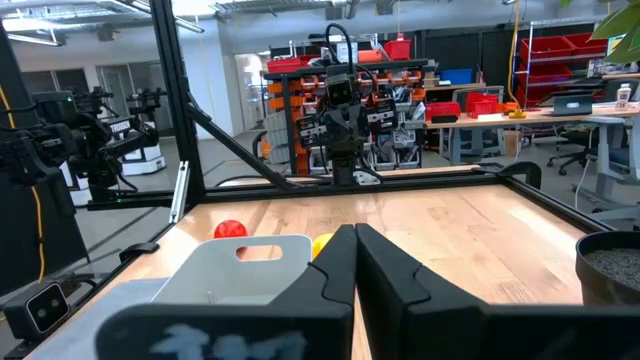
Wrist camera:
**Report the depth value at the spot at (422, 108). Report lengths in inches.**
87.9 in

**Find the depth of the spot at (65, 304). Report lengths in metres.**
0.389 m

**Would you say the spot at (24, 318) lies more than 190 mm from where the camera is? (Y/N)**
Y

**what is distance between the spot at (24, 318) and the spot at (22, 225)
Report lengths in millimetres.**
2107 mm

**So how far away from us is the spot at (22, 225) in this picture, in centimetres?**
188.6 cm

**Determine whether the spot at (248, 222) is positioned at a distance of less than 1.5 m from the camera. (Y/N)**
Y

